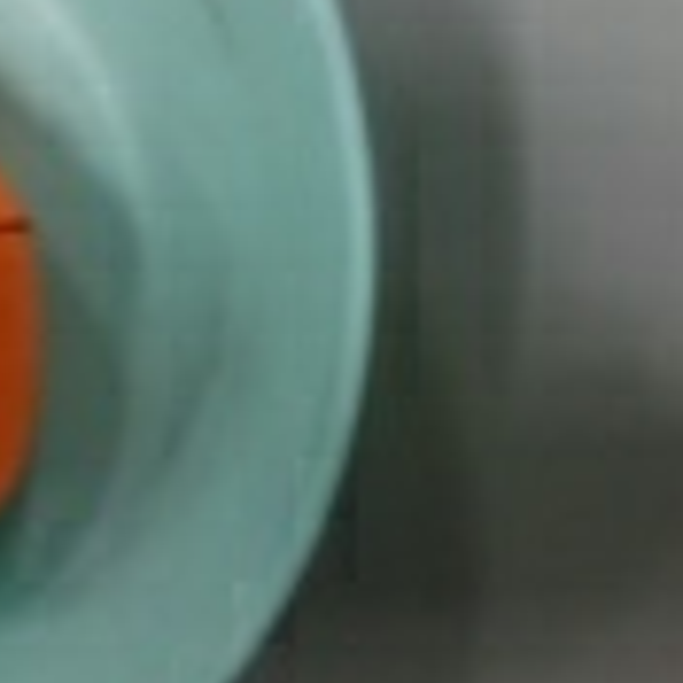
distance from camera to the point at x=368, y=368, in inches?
5.9 in
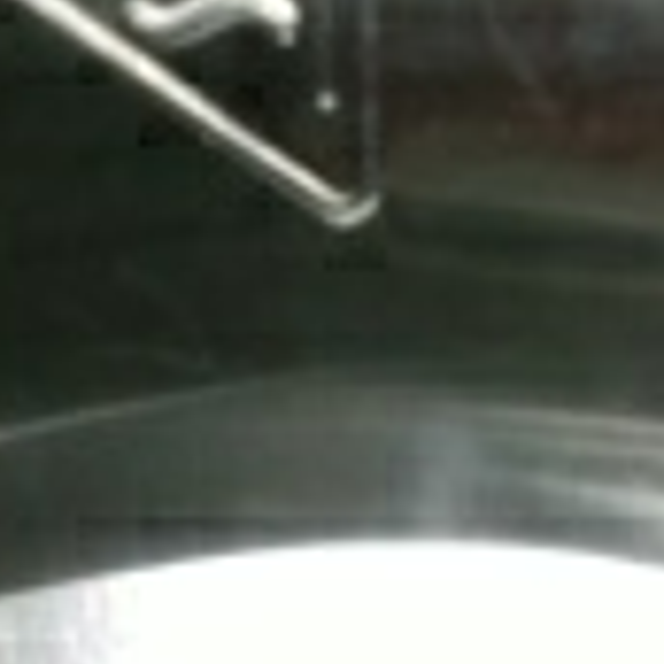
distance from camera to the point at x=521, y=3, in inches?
3.0 in
